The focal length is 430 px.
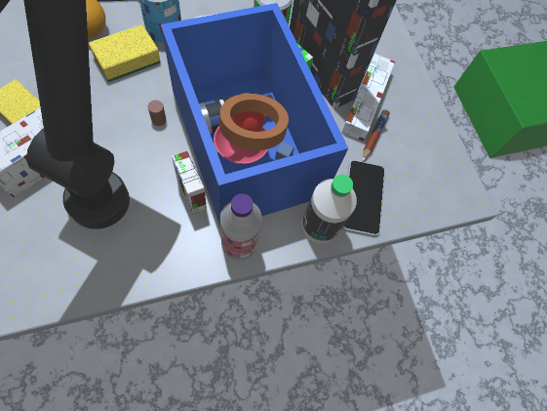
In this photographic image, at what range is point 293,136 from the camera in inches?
32.41

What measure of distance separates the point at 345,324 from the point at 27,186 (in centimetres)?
119.9

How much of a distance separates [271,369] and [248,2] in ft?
3.826

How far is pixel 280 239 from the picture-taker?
0.753 metres

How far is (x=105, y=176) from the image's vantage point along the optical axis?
63.8 cm

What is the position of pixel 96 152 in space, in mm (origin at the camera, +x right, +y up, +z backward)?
(-239, 71, -591)

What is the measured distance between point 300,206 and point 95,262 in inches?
14.09

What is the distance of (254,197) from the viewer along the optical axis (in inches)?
26.77

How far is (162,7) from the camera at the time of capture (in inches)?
32.11

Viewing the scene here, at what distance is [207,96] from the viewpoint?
2.806 feet

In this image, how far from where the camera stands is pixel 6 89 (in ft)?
2.577

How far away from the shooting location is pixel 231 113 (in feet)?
2.257

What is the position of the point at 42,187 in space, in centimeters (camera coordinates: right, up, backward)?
(-39.4, 3.0, -75.0)

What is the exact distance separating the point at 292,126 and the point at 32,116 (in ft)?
1.438

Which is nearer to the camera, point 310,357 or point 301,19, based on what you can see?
point 301,19

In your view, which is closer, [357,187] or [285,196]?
[285,196]

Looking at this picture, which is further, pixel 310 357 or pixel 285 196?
pixel 310 357

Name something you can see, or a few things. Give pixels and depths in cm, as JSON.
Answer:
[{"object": "sponge", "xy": [14, 102], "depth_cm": 77.7}, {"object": "box", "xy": [189, 182], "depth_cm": 68.4}]
